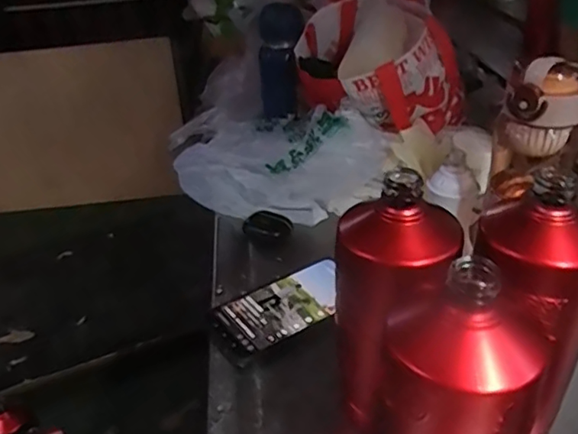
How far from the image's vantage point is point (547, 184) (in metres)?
0.359

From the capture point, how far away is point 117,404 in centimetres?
140.9

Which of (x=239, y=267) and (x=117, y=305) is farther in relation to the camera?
(x=117, y=305)

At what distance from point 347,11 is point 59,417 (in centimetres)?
112.7

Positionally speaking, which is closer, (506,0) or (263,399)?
(263,399)

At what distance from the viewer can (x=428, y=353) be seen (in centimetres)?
28.8

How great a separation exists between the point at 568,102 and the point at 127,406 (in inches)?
50.19

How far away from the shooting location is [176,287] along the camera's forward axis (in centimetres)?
175.4

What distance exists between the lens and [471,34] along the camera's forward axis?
1725mm

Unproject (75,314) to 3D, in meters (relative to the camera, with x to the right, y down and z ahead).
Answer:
(-0.619, 0.282, 1.630)

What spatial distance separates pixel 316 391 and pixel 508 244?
0.704 feet

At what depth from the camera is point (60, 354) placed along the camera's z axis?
1593mm

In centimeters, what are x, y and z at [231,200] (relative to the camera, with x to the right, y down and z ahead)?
(-8.0, -2.3, 78.8)

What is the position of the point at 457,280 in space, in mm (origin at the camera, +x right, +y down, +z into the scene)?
(85, 32, 282)

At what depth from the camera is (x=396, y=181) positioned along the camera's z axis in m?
0.365

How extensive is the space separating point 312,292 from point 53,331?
1.230 m

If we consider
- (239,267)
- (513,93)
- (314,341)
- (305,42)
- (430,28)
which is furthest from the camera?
(305,42)

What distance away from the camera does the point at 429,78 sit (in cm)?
77.8

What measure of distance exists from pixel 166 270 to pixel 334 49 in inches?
40.20

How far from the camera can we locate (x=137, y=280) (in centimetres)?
175.3

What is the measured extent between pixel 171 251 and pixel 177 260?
0.055 metres

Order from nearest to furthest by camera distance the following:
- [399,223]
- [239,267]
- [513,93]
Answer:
[399,223] < [513,93] < [239,267]

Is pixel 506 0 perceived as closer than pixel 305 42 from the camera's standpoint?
No
